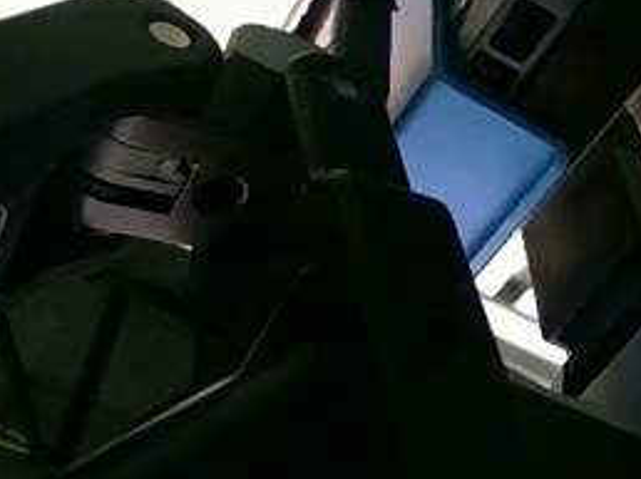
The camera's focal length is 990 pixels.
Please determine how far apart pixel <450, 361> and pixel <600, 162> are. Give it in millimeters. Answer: They're about 70 mm apart.
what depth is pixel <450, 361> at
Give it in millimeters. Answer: It's roughly 78 mm from the lens.
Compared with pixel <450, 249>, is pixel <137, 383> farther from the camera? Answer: Yes.
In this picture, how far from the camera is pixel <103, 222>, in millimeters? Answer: Pixel <103, 222> sits about 104 mm away.
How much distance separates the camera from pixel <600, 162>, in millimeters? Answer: Pixel <600, 162> sits about 138 mm away.
